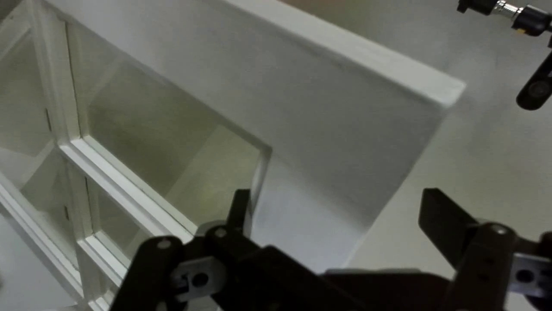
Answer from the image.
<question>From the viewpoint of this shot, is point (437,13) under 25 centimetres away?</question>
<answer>No.</answer>
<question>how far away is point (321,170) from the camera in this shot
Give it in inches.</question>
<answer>4.9 inches.</answer>
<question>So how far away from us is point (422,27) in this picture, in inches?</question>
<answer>22.6 inches.</answer>
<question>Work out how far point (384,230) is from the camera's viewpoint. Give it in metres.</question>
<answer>0.495 metres.</answer>
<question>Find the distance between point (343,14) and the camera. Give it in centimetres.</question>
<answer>61.1 centimetres.</answer>
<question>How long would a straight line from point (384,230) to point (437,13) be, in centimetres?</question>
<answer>40.3 centimetres.</answer>
